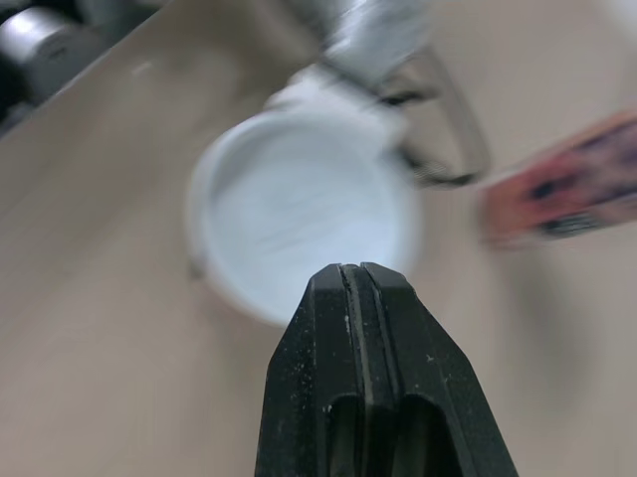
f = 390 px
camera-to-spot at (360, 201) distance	12.4 centimetres
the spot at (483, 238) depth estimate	31.3 centimetres
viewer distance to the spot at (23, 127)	22.7 centimetres
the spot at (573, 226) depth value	24.5 centimetres
